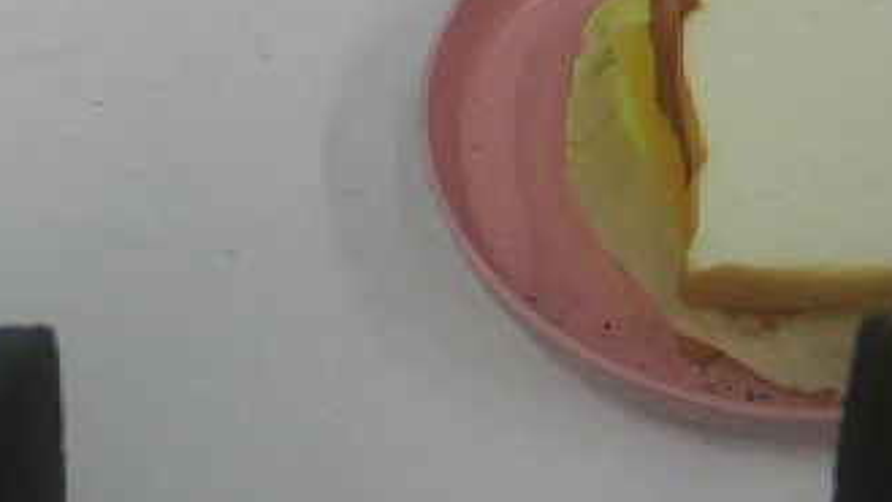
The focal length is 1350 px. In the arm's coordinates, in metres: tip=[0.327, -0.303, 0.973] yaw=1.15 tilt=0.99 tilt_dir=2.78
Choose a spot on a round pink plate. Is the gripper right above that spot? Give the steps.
Round pink plate: at (492, 107)
Where the gripper would land: below the image
Gap right in the image ≈ 0.000 m
Gap up in the image ≈ 0.201 m
Image right, in the arm's axes = (cos(yaw), sin(yaw)) = (cos(1.15), sin(1.15)) = (0.408, 0.913)
Image up, in the arm's axes = (-sin(yaw), cos(yaw)) = (-0.913, 0.408)
Move = gap right × image right + gap up × image up = 0.000 × (0.408, 0.913) + 0.201 × (-0.913, 0.408) = (-0.184, 0.082) m
Goal = tip + move = (0.327, -0.303) + (-0.184, 0.082) = (0.143, -0.221) m
Distance to move = √((-0.184)² + 0.082²) = 0.201 m
Lined up (within 0.02 m)? 0.201 ≥ 0.02, so no
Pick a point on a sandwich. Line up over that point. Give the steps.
Sandwich: at (885, 120)
Where the gripper would land: below the image
Gap right in the image ≈ 0.109 m
Gap up in the image ≈ 0.161 m
Image right, in the arm's axes = (cos(yaw), sin(yaw)) = (cos(1.15), sin(1.15)) = (0.408, 0.913)
Image up, in the arm's axes = (-sin(yaw), cos(yaw)) = (-0.913, 0.408)
Move = gap right × image right + gap up × image up = 0.109 × (0.408, 0.913) + 0.161 × (-0.913, 0.408) = (-0.103, 0.165) m
Goal = tip + move = (0.327, -0.303) + (-0.103, 0.165) = (0.224, -0.138) m
Distance to move = √((-0.103)² + 0.165²) = 0.195 m
Already lined up (within 0.02 m)? 0.195 ≥ 0.02, so no
